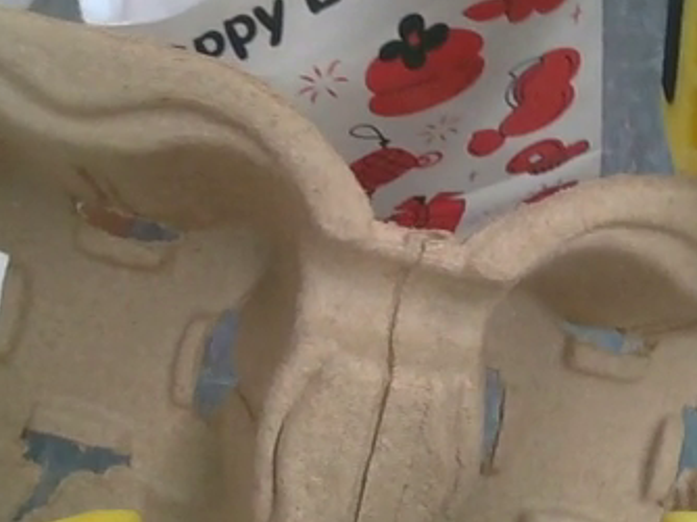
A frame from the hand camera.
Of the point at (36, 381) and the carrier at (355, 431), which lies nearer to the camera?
the carrier at (355, 431)

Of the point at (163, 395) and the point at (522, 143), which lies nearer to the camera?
the point at (163, 395)

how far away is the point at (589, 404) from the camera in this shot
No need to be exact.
16 cm

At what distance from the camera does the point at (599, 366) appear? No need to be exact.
16 cm

